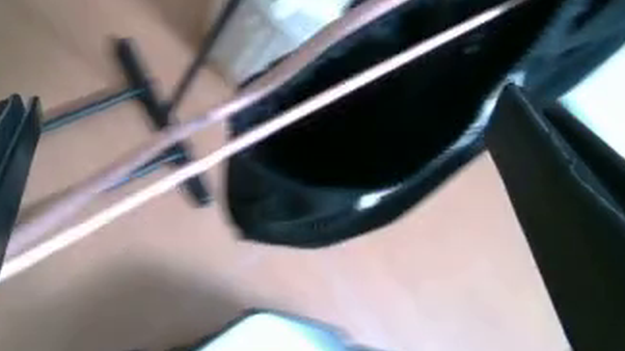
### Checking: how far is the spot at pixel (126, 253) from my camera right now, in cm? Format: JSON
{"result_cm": 127.0}

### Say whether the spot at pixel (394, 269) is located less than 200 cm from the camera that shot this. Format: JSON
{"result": true}

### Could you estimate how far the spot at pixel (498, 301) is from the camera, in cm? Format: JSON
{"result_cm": 160.1}

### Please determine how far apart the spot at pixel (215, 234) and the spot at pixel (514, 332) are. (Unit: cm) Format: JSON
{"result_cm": 75.2}

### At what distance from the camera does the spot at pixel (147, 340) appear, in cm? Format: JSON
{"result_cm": 122.4}

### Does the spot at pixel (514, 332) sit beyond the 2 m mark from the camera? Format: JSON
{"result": false}

